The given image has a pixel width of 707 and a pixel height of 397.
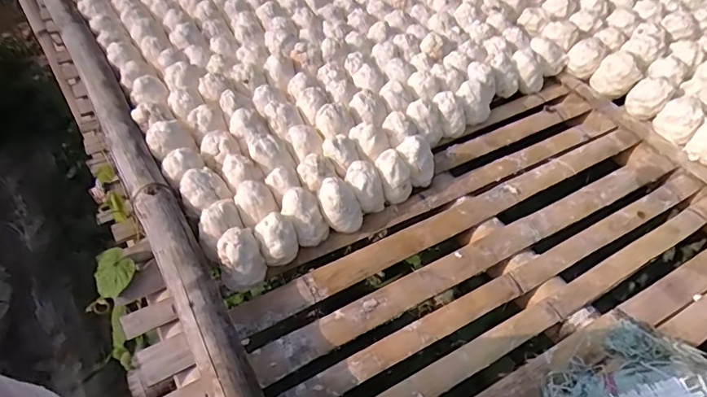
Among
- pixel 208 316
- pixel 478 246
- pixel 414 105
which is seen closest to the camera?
pixel 208 316

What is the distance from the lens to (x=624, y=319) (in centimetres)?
68.1

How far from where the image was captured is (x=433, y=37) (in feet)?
3.31

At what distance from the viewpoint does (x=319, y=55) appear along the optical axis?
0.94 m

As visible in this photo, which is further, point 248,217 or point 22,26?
point 22,26

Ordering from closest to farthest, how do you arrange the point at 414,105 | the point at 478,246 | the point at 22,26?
1. the point at 478,246
2. the point at 414,105
3. the point at 22,26

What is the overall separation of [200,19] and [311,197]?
524 millimetres

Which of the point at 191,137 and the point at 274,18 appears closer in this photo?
the point at 191,137

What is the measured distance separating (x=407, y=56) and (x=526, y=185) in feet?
1.20

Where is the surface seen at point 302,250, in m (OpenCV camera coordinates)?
(-0.081, 0.083, 0.729)

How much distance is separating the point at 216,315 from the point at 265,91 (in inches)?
17.43

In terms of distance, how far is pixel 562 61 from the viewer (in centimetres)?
104.2

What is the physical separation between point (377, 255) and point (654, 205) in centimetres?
53.4

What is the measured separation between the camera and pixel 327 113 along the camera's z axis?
81.0 cm

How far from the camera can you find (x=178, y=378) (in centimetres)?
62.8

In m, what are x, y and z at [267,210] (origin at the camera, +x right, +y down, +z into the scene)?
(-0.132, 0.018, 0.708)

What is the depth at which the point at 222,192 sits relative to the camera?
28.41 inches

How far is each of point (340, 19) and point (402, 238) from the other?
1.801 feet

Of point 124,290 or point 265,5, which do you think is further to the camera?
point 265,5

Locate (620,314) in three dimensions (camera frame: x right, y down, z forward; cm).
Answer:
(41.0, 17.9, 70.7)

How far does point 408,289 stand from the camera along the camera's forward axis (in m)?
0.71

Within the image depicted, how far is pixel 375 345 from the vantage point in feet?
2.15

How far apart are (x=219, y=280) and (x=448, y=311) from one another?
344mm
